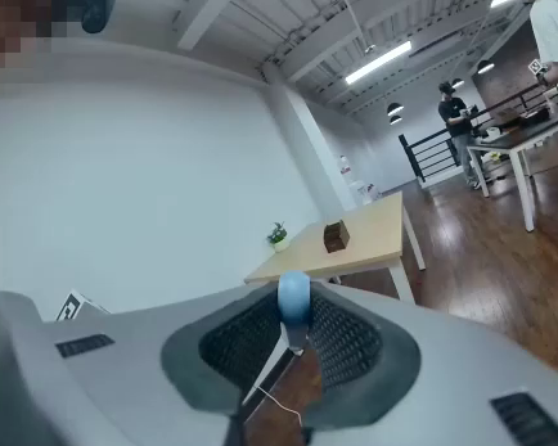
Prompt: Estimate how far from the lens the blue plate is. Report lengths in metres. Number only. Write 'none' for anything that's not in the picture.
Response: none

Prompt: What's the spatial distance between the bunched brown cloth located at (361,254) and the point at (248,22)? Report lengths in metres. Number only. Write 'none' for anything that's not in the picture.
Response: none

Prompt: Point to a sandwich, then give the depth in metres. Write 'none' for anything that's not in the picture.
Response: none

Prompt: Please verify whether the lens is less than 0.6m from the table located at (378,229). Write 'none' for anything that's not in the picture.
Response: nope

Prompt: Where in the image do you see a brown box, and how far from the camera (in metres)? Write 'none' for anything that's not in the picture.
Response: (336,237), 0.97m

